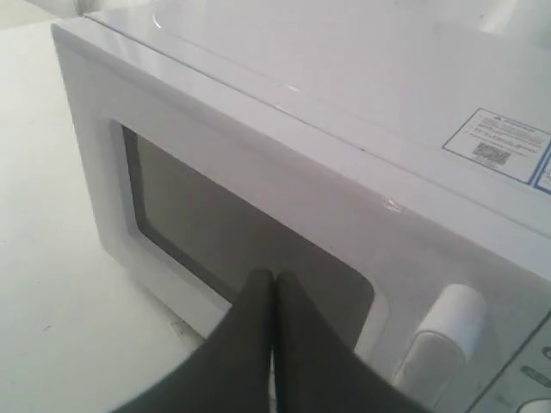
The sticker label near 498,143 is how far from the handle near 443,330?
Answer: I get 11.6 centimeters.
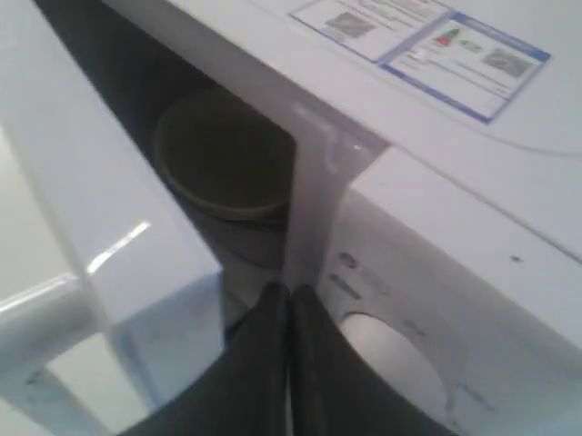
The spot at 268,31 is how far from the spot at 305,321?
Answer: I get 12.4 centimeters.
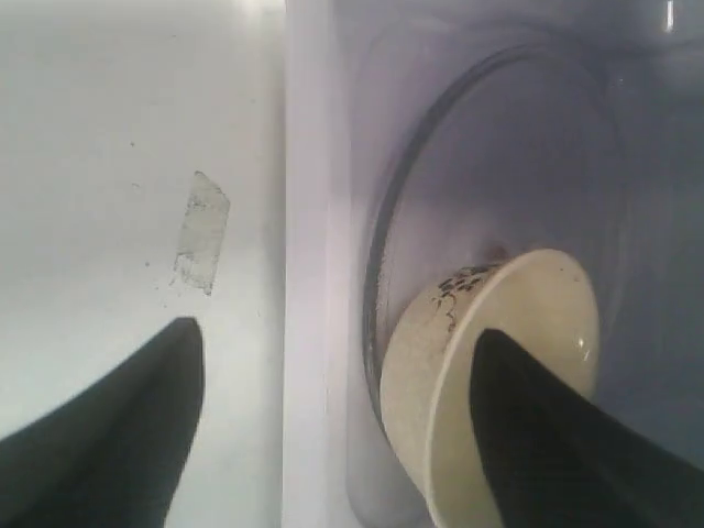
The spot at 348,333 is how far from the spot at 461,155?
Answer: I get 11.5 centimeters.
